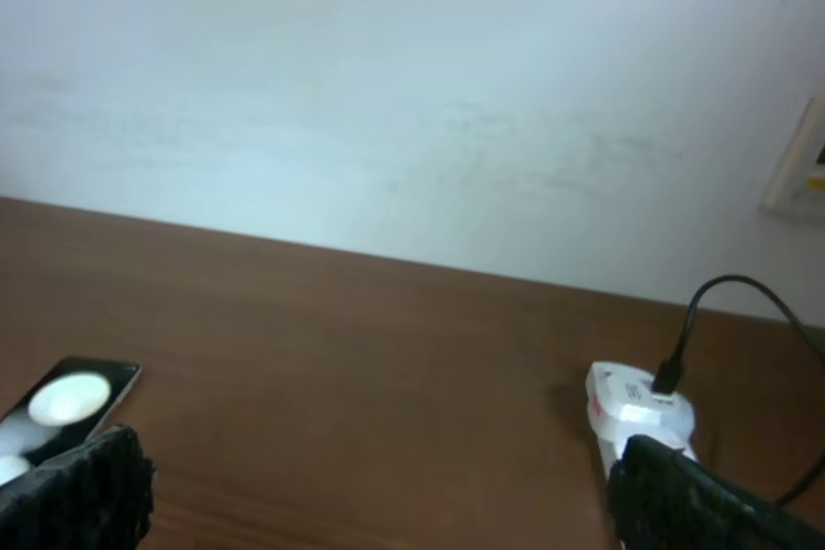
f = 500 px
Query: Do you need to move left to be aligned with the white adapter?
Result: no
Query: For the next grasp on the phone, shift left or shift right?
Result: left
